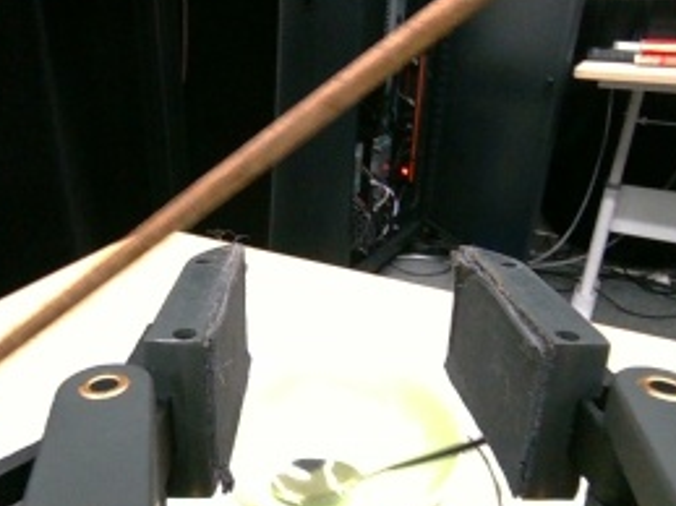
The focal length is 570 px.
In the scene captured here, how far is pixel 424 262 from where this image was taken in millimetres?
2054

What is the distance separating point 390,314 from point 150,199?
1177 millimetres

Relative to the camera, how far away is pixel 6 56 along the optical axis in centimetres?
111.7

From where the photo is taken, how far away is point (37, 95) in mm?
1193

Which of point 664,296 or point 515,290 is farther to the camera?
point 664,296

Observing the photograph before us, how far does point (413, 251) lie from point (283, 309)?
5.417 feet

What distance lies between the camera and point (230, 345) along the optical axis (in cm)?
8.3

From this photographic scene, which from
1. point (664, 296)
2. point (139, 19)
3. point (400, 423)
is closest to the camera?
point (400, 423)

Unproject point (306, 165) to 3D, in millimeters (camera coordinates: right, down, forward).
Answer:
(-91, -249, 1630)

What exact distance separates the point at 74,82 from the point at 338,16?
0.66 metres

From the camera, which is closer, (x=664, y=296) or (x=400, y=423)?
(x=400, y=423)

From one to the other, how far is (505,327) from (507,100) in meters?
1.66

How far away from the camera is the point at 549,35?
144.8 centimetres

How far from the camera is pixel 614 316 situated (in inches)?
69.38

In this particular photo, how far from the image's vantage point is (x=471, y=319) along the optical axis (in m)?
0.10

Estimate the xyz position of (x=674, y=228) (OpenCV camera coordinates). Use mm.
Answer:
(956, -69, 1671)

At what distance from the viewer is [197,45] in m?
1.39

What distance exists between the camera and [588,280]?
177.8cm

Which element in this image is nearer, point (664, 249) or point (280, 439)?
point (280, 439)

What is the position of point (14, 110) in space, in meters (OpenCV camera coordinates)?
(-0.679, -0.299, 1.157)

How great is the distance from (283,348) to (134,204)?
1.16 meters

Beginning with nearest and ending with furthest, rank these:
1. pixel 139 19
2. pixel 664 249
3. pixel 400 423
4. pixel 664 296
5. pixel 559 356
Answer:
pixel 559 356 < pixel 400 423 < pixel 139 19 < pixel 664 296 < pixel 664 249

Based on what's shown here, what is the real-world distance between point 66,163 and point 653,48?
137.1 centimetres
